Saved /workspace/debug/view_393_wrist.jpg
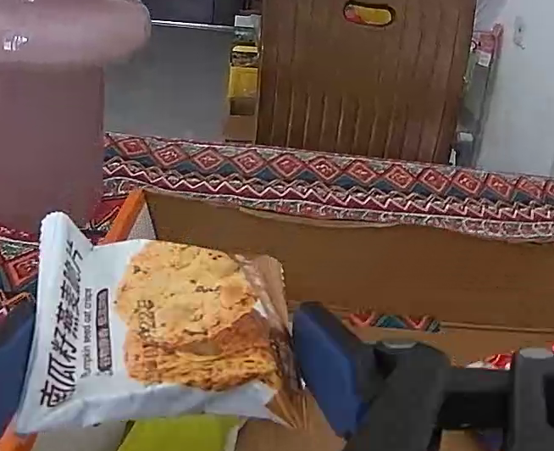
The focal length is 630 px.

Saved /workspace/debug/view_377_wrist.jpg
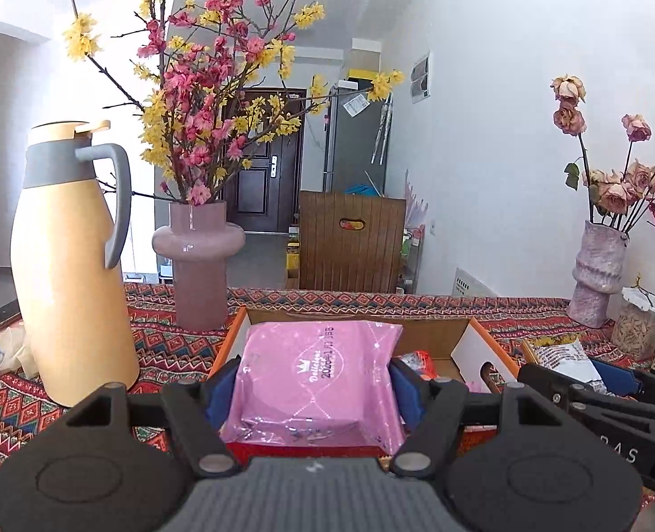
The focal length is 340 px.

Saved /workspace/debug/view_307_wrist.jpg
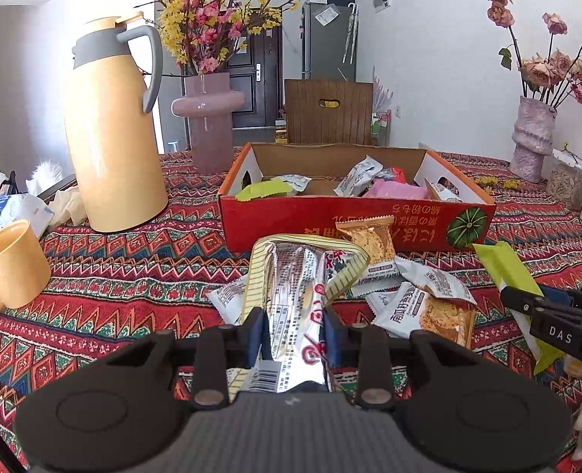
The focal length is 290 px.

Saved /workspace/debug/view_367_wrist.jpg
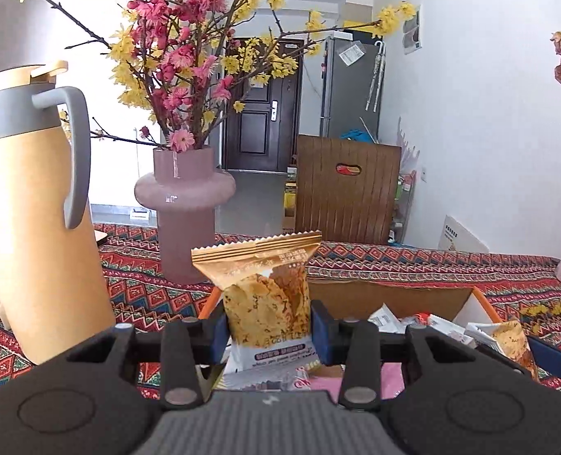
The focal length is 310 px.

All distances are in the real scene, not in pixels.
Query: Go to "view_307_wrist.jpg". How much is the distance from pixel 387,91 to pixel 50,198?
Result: roughly 2.23 m
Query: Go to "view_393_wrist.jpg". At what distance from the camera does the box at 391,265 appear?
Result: roughly 0.37 m
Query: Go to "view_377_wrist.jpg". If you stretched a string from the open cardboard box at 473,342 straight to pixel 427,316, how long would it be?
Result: roughly 0.20 m
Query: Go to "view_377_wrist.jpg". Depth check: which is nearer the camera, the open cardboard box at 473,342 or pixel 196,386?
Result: pixel 196,386
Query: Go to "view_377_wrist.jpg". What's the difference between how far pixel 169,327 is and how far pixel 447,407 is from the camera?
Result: roughly 0.41 m
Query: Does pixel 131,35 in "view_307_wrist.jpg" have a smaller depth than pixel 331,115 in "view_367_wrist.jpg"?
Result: yep
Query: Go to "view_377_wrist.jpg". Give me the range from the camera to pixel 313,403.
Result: roughly 0.12 m
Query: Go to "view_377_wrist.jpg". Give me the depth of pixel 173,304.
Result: roughly 0.58 m
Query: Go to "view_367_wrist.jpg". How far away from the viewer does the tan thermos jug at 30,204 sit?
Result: roughly 0.20 m
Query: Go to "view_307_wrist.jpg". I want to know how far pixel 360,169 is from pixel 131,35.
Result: roughly 0.38 m
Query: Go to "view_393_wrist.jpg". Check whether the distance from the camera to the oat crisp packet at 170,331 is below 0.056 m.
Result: nope
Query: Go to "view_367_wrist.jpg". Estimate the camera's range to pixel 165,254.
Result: roughly 0.44 m
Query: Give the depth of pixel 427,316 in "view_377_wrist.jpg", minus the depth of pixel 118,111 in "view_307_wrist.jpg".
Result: 0.34 m
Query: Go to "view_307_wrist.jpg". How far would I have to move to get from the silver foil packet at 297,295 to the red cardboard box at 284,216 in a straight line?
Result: roughly 0.14 m
